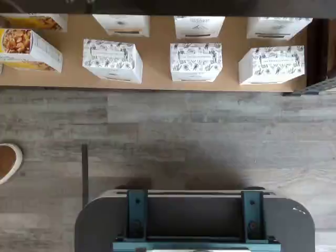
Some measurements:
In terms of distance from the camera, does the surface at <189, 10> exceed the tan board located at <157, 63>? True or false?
false
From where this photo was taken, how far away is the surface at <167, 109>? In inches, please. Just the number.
39.3
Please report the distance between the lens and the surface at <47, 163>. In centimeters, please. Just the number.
101.2
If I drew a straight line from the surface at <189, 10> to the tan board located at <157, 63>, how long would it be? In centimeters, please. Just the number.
60.0
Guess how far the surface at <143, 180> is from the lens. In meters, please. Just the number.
1.005
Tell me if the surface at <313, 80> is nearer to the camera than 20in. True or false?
false
